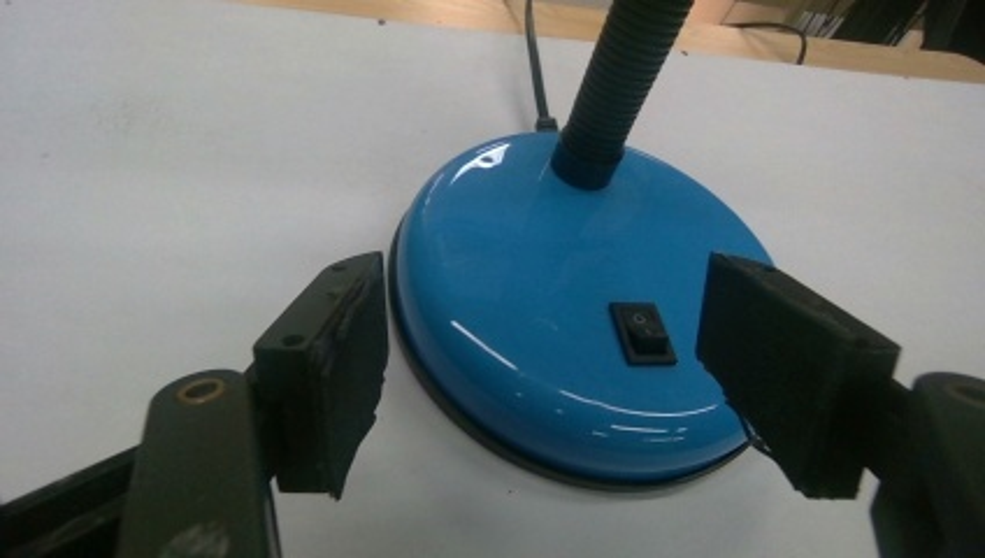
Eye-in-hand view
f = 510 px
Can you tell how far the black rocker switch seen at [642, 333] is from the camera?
144 mm
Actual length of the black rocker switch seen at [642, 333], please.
20 mm
